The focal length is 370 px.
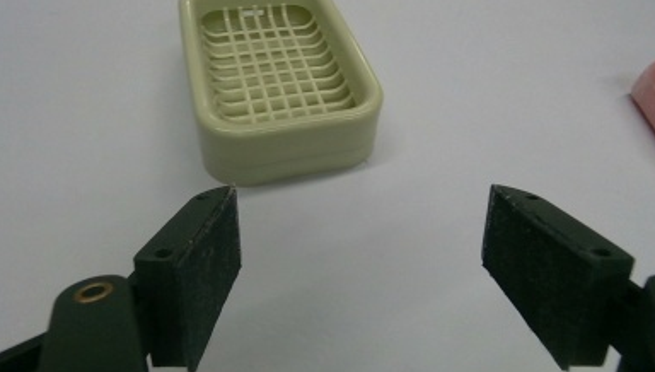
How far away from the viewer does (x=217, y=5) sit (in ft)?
0.699

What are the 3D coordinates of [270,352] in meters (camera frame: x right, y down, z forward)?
(-0.021, 0.060, 0.134)

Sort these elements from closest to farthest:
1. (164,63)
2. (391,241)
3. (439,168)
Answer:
1. (391,241)
2. (439,168)
3. (164,63)

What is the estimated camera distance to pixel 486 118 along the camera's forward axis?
215mm

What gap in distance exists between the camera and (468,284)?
0.156 metres

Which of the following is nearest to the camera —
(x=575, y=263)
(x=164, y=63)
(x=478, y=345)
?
(x=575, y=263)

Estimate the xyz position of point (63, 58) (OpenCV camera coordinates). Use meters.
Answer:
(-0.152, -0.073, 0.211)

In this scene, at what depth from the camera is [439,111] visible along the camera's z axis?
0.215 metres

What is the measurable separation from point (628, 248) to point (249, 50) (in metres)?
0.214

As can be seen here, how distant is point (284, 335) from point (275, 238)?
0.041 metres

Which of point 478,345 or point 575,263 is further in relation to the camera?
point 478,345

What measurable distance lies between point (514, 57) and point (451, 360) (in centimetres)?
20.9

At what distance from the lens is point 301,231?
16.3cm

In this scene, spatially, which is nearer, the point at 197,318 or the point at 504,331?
the point at 197,318

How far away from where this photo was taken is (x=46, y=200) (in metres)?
0.159

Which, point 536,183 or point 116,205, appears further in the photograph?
point 536,183

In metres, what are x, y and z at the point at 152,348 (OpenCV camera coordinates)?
(-0.033, 0.031, 0.069)

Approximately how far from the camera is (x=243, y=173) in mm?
167

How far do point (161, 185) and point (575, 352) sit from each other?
16.2 centimetres

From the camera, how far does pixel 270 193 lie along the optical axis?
0.172 m

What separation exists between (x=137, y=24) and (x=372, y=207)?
0.192 metres

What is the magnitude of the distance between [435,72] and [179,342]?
0.715 feet

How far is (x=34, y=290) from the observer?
13.7cm
